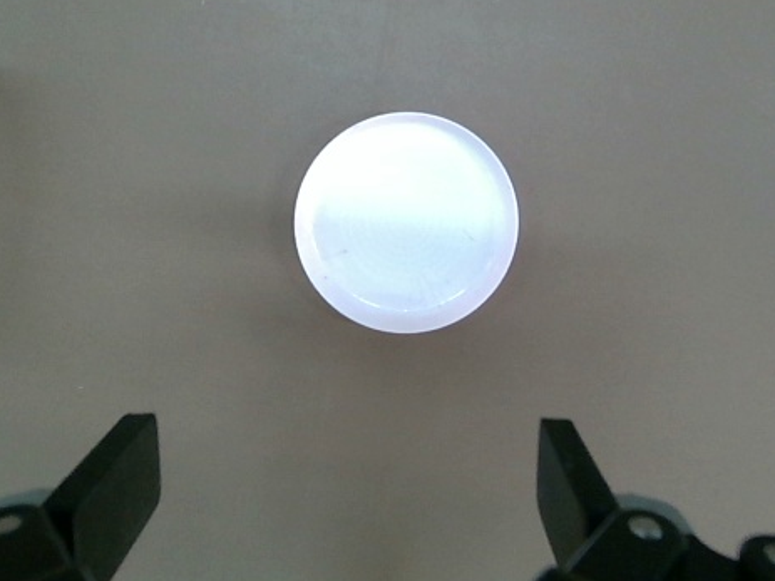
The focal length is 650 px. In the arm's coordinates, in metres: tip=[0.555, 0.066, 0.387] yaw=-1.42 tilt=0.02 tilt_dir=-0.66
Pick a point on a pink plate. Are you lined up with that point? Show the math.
Pink plate: at (407, 220)
Where the gripper would land: (374, 222)
Gap right in the image ≈ 0.028 m
Gap up in the image ≈ 0.002 m
Image right, in the arm's axes = (cos(yaw), sin(yaw)) = (cos(-1.42), sin(-1.42)) = (0.150, -0.989)
Image up, in the arm's axes = (-sin(yaw), cos(yaw)) = (0.989, 0.150)
Move = gap right × image right + gap up × image up = 0.028 × (0.150, -0.989) + 0.002 × (0.989, 0.150) = (0.006, -0.027) m
Goal = tip + move = (0.555, 0.066) + (0.006, -0.027) = (0.561, 0.039) m
Length of the move = √(0.006² + (-0.027)²) = 0.028 m
Lined up (within 0.02 m)? 0.028 ≥ 0.02, so no
